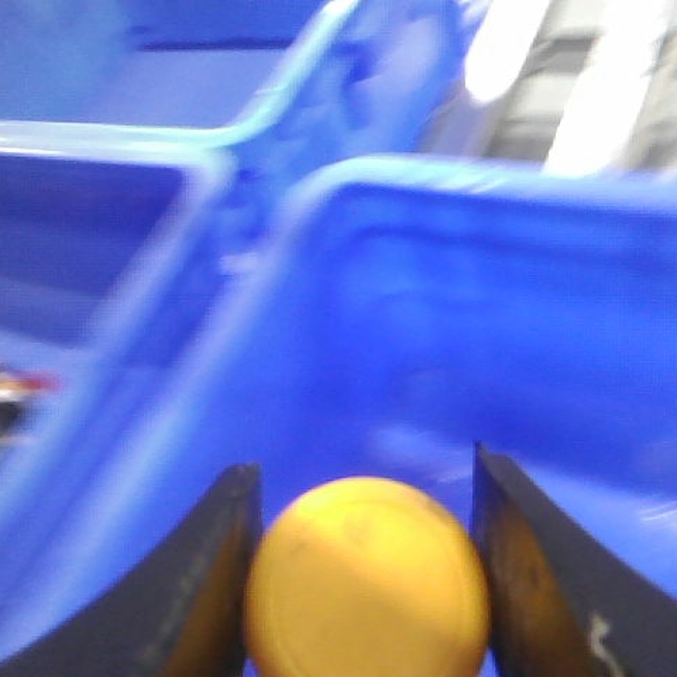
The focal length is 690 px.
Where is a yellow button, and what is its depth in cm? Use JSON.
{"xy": [366, 586], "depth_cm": 9.6}
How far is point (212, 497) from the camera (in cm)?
9.9
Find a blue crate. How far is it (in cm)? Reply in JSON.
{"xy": [607, 330], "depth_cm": 31.9}
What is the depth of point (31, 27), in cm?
67.4
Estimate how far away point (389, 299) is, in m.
0.367
